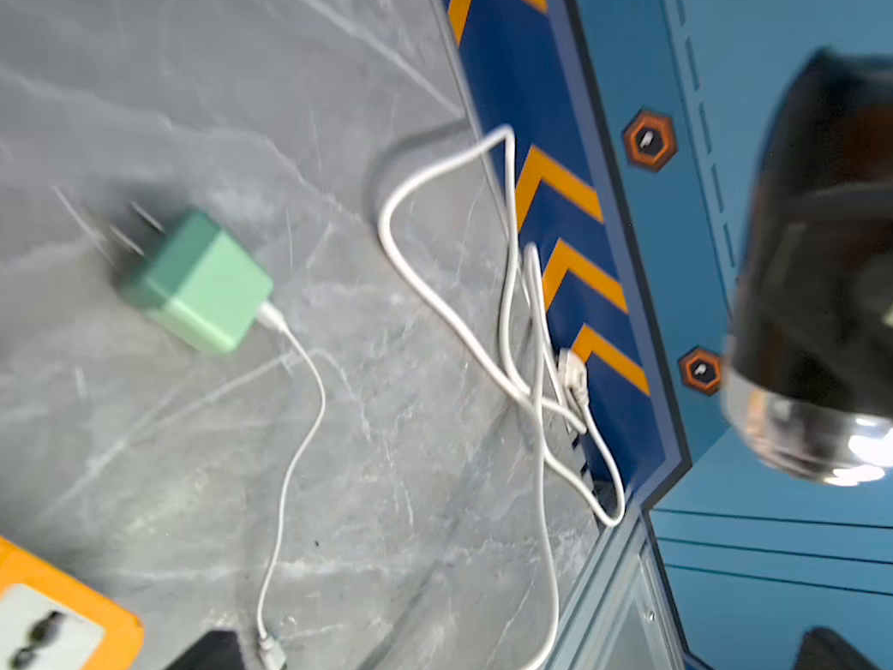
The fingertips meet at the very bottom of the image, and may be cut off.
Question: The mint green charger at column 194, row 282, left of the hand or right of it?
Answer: left

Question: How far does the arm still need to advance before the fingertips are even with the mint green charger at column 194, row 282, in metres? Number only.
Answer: 0.158

